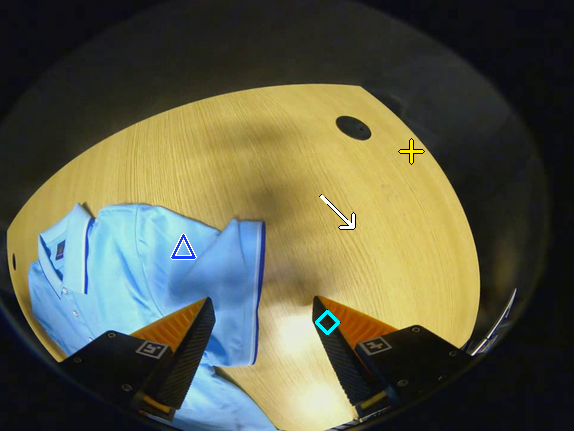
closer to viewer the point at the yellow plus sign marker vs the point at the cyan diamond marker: the point at the cyan diamond marker
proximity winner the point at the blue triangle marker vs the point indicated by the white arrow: the point at the blue triangle marker
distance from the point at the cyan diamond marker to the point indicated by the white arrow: 4.0 inches
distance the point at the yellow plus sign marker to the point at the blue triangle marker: 13.0 inches
